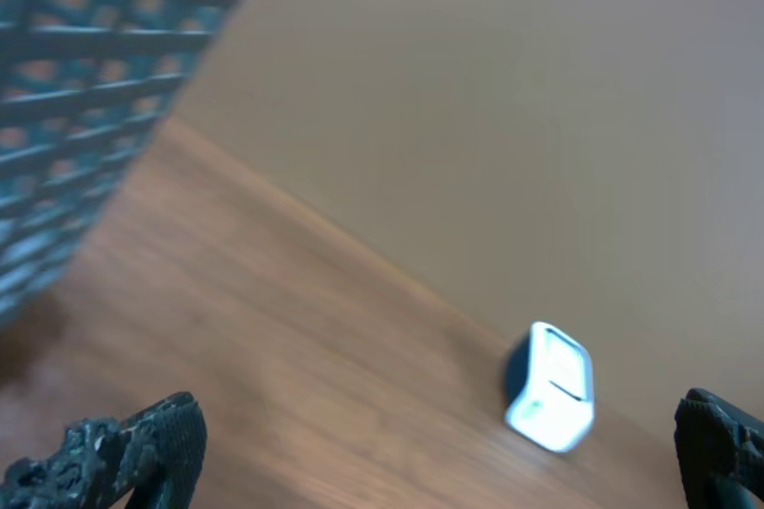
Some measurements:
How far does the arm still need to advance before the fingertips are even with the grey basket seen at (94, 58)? ~0.084 metres.
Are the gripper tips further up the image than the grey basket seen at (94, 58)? No.
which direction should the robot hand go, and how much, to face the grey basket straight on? Left 0.109 metres, up 0.065 metres.
